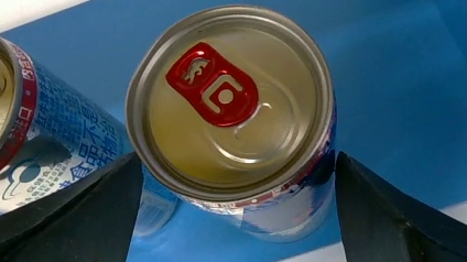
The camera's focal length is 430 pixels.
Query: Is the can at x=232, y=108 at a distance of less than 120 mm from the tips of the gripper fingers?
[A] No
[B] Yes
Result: B
